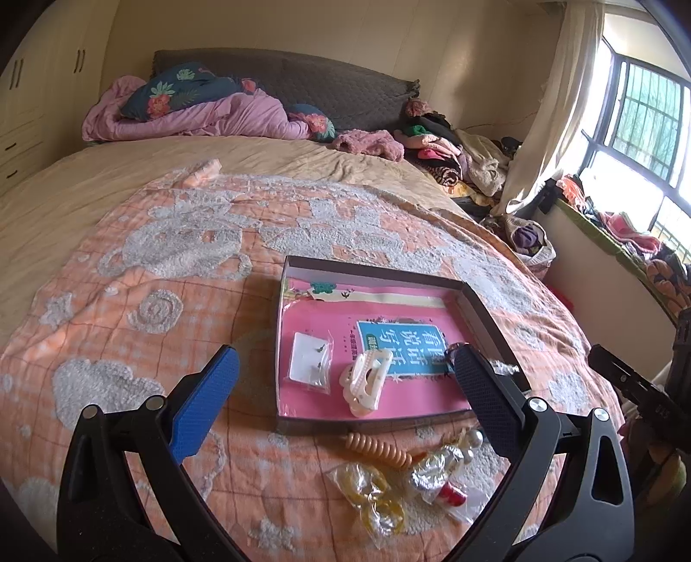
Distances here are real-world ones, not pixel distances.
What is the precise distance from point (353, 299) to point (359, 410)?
17.6 cm

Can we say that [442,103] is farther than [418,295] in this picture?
Yes

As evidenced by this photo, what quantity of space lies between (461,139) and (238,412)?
2.099 m

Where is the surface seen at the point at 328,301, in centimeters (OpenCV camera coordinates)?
(-2.1, 3.5, 35.3)

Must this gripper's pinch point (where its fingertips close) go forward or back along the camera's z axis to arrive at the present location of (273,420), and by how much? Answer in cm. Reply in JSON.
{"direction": "forward", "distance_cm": 7.6}

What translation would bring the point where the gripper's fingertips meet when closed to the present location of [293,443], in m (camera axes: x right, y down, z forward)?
(-0.044, 0.109, 0.063)

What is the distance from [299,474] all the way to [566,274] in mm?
1905

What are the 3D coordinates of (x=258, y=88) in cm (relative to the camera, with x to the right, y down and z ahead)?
(-57.4, -124.6, 139.1)

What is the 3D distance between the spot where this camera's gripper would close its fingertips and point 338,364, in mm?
156

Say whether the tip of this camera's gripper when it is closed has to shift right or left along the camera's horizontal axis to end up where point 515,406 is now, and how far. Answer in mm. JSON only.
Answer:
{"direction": "right", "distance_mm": 53}

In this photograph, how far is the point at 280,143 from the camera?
116.0 centimetres

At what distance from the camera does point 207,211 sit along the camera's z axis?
0.462 meters

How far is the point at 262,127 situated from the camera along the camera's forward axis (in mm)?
1186

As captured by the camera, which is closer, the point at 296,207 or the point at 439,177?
the point at 296,207

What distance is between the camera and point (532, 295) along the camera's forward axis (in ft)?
1.721

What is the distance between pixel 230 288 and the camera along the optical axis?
0.320m

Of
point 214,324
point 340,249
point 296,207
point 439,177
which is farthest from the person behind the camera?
point 439,177

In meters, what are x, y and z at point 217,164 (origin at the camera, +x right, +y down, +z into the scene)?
(-0.350, -0.304, 0.623)

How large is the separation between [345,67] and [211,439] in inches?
86.79

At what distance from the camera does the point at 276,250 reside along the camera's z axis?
16.48 inches

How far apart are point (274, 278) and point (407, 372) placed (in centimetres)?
21.5

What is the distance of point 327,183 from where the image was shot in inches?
29.88

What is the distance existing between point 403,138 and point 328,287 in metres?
1.720

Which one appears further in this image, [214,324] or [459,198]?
[459,198]

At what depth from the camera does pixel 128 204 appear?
0.415m

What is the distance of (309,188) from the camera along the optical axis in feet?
2.238

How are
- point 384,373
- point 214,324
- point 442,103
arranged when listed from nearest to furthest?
point 384,373
point 214,324
point 442,103
